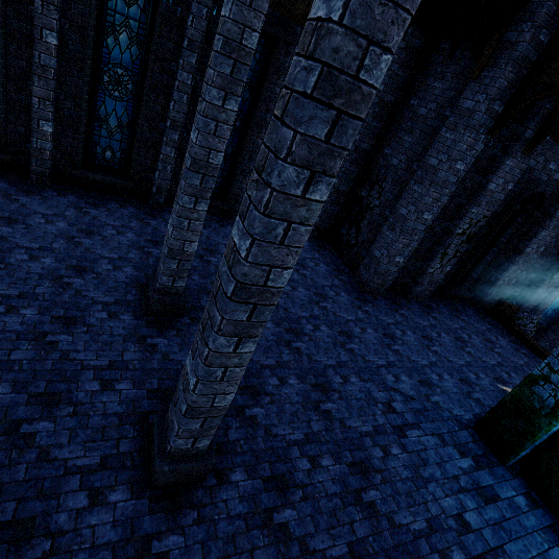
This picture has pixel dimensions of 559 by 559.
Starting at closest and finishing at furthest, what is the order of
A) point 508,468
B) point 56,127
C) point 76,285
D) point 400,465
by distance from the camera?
point 400,465
point 76,285
point 508,468
point 56,127

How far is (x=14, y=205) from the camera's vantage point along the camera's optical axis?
7.48 metres

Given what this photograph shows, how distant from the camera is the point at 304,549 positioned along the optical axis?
432 centimetres

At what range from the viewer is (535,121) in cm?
861

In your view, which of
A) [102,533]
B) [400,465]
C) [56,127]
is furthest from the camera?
[56,127]

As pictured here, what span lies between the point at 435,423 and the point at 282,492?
12.9 feet

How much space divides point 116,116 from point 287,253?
852 centimetres

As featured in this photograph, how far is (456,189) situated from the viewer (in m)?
9.56

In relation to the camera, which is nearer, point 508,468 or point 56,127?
point 508,468

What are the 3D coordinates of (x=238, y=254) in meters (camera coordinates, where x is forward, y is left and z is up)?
(2.67, 0.34, 0.20)

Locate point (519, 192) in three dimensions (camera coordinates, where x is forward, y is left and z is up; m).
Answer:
(10.46, -7.44, 2.72)

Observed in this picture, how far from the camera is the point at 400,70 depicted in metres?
9.93

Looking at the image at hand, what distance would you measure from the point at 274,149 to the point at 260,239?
65 cm

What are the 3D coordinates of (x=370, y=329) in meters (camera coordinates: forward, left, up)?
(9.11, -2.43, -1.31)

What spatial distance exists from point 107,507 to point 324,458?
3.10m

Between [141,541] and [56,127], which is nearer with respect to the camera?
[141,541]

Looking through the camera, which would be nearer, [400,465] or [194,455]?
[194,455]

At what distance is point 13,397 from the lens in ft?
14.2

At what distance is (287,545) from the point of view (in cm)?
427

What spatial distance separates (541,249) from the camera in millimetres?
12396

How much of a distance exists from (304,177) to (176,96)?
7817 millimetres

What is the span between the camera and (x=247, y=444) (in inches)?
201

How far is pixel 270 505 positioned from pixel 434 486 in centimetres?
303
